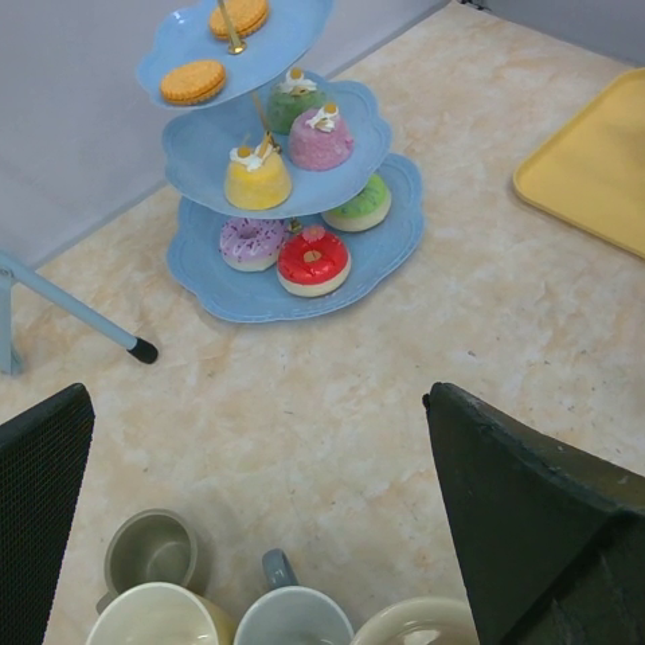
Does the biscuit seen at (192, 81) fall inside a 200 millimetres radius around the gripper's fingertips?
No.
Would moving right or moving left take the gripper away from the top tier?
Left.
